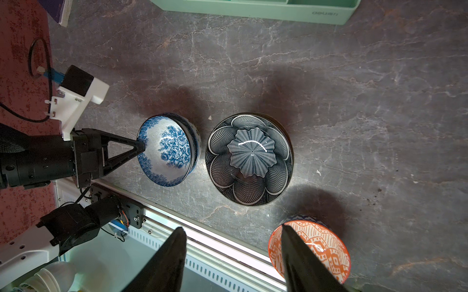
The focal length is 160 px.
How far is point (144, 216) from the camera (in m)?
0.453
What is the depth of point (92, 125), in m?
0.452
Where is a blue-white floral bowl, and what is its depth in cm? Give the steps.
Pixel: (169, 136)
Edges: (168, 113), (170, 186)
Span in the image = √((170 − 168)² + (186 − 113)²) = 73 px
Actual span ≈ 12.8 cm
Distance = focal length × actual span ÷ span in the image = 160 × 12.8 ÷ 73 = 28.1 cm
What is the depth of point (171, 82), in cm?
34.6
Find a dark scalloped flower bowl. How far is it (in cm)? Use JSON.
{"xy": [249, 157], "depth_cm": 25.4}
